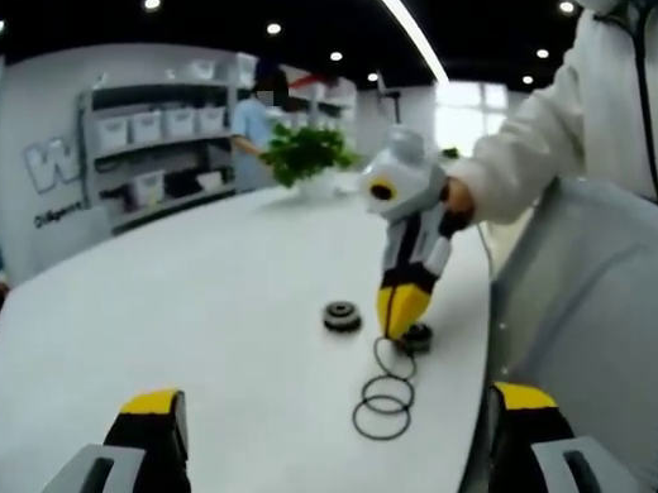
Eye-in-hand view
camera-to-surface at (428,192) distance - 23.6 centimeters
farther of the surface at (130,364) and the surface at (358,460) - the surface at (130,364)
range the surface at (130,364) to the surface at (211,104) - 298.1 centimeters
